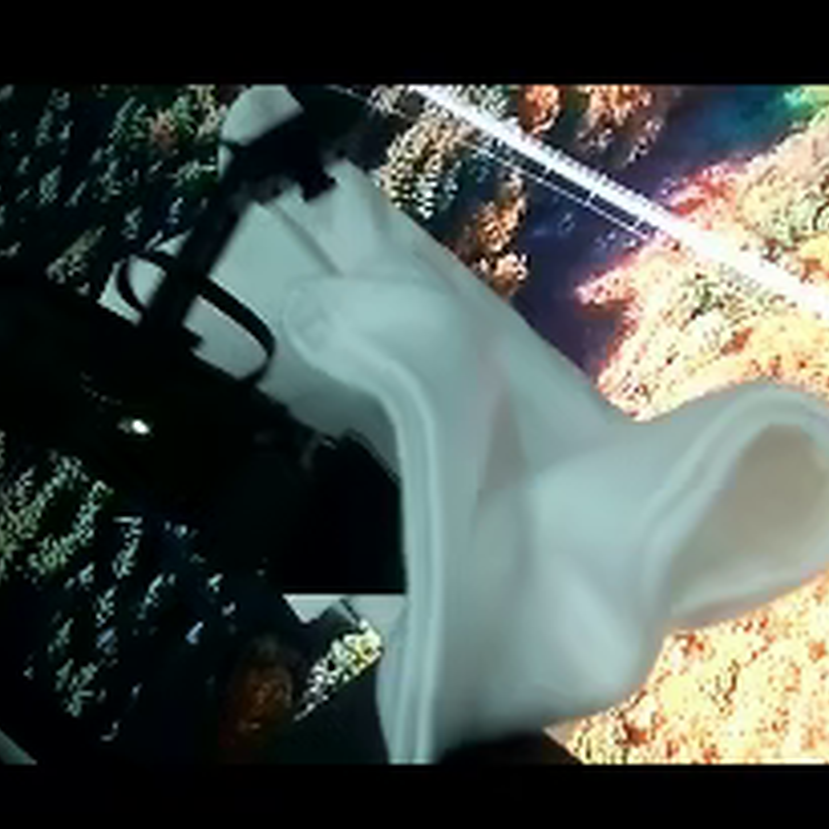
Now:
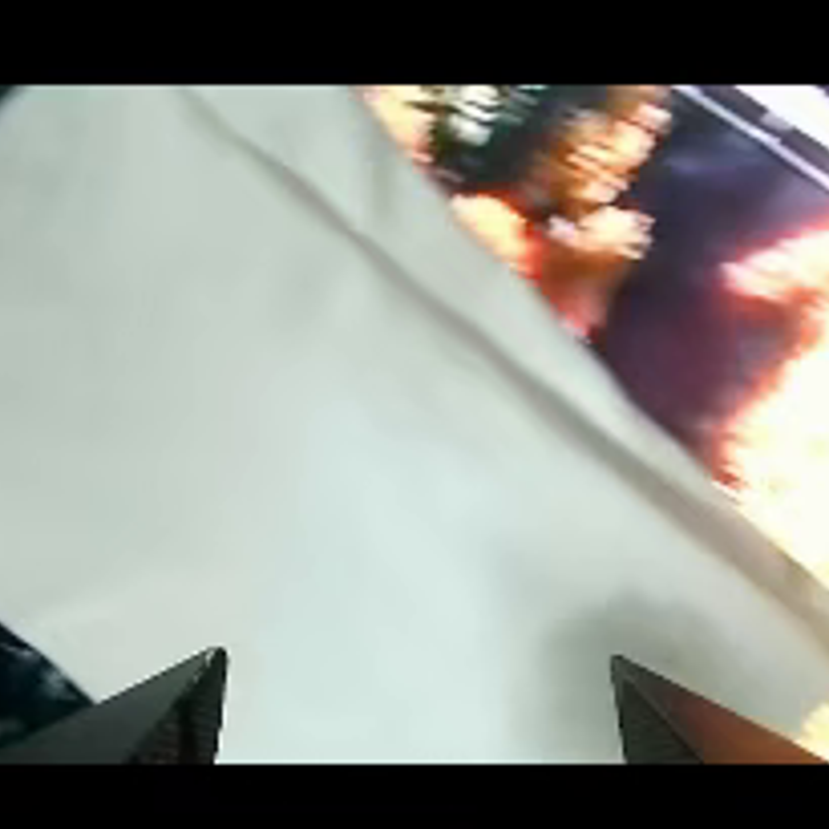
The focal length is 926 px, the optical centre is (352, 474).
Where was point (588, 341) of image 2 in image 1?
[517, 303]
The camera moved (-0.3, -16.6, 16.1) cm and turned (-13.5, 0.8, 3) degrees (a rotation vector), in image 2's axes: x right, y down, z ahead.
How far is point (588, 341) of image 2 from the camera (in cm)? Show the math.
Match in image 1: (517, 303)
Lens distortion: small
Without the rotation = (517, 303) rotated by (13.5, -0.8, -3) degrees = (500, 54)
Parallax in y = 54 - 341 = -287 px
Pixels from centre = 54 - 474 = -420 px
Depth = (focal length * move down - pixels from centre * move ahead) / parallax = (926 * (-16.6) - (-420) * 16.1) / (-287) = (-15371.6 - (-6762)) / (-287) = -8609.6 / (-287) = 30.0 cm
